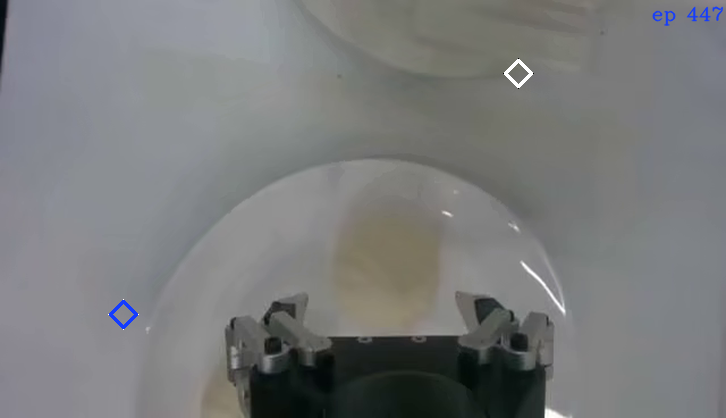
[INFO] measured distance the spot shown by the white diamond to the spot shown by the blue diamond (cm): 34.6
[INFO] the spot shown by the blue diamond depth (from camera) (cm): 25.3
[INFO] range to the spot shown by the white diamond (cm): 30.1
